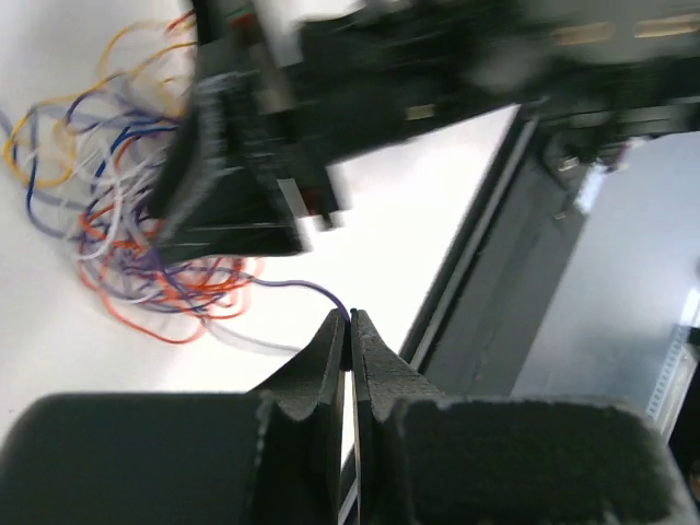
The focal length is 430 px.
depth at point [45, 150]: 0.226 m.
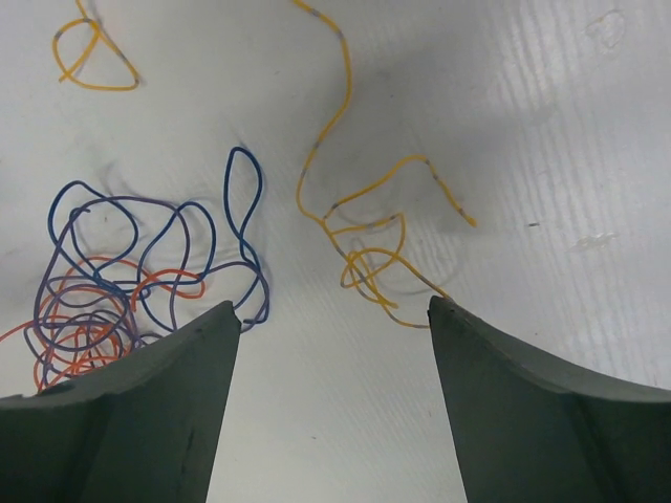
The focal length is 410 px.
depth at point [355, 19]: 0.145 m.
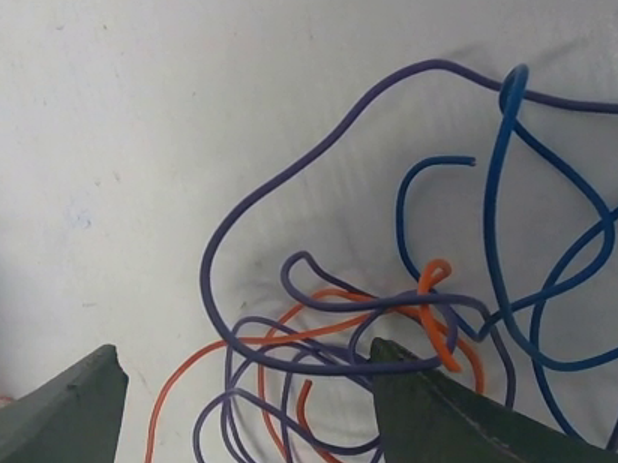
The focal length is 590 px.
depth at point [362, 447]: 0.170 m.
